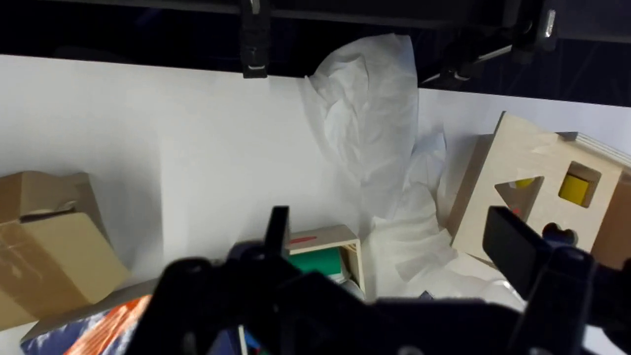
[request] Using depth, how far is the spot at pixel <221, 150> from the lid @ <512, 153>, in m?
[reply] 0.292 meters
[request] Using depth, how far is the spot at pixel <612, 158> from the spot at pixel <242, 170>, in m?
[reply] 0.363 meters
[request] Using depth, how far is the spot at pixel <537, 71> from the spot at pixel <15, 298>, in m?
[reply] 1.495 meters
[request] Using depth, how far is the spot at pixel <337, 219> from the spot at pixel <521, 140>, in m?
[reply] 0.209 meters
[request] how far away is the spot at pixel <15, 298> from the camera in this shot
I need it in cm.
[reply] 27.0 centimeters
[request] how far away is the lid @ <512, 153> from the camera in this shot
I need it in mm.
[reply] 322 millimeters
